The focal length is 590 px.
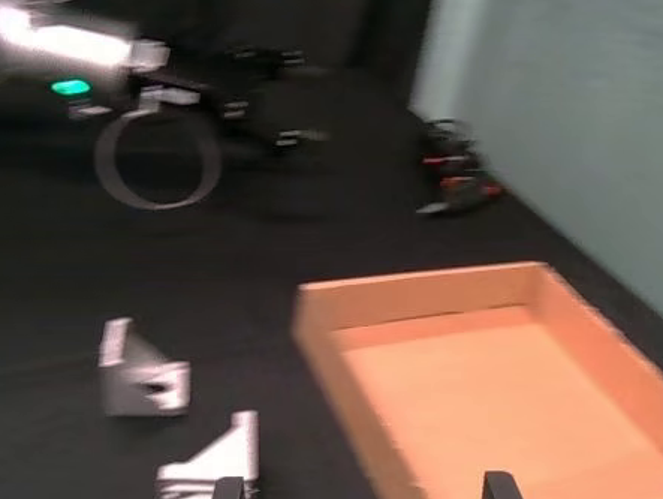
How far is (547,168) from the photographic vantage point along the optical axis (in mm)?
998

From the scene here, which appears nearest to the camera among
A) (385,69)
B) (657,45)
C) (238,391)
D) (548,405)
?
(238,391)

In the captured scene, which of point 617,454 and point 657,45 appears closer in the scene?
point 617,454

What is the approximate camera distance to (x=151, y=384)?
32.7 cm

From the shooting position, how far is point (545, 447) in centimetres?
35.4

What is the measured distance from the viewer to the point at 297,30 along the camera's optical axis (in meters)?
0.97

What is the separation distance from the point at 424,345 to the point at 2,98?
1.643 feet

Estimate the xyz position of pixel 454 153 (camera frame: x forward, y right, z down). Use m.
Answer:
(0.629, 0.129, -0.100)

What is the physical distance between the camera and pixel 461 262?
20.54 inches

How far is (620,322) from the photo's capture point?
0.49 metres

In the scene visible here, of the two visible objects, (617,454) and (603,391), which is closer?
(617,454)

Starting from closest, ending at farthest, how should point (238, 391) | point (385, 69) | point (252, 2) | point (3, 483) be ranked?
point (3, 483) < point (238, 391) < point (252, 2) < point (385, 69)

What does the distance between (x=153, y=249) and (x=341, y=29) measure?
67.3 cm

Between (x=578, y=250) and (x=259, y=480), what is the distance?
417mm

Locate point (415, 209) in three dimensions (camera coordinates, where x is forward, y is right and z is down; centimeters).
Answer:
(58.9, 8.3, -3.9)

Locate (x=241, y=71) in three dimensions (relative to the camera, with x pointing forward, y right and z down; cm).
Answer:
(45.0, -6.8, -13.3)

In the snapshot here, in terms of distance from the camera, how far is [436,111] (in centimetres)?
123.4

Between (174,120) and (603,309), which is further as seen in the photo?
(174,120)

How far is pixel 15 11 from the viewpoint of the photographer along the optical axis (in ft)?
1.27

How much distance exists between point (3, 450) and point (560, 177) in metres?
0.90

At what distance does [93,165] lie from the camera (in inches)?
20.77

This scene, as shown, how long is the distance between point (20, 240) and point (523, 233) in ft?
1.48

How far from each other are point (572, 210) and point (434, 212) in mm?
476
